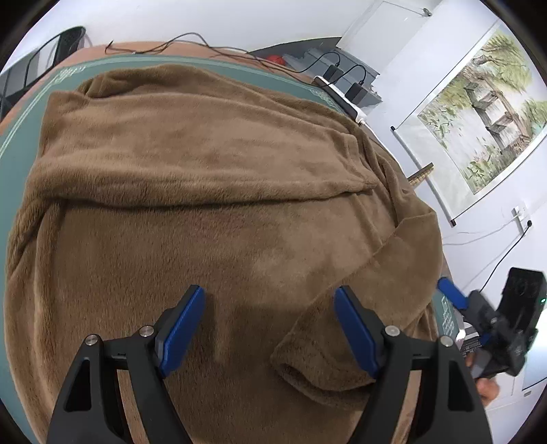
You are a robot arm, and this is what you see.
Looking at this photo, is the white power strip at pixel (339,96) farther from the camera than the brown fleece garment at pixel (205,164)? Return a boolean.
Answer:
True
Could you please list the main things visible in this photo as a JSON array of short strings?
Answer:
["brown fleece garment", "table with green surface", "black gripper fingers with blue tips", "second robot gripper", "black cables", "power strip", "framed picture", "white wall"]
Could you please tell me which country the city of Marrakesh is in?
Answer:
Morocco
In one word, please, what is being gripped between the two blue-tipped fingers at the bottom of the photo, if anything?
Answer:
Nothing
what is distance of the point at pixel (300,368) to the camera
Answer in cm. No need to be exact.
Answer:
Roughly 12 centimetres from the viewpoint.
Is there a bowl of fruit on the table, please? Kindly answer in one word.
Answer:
No
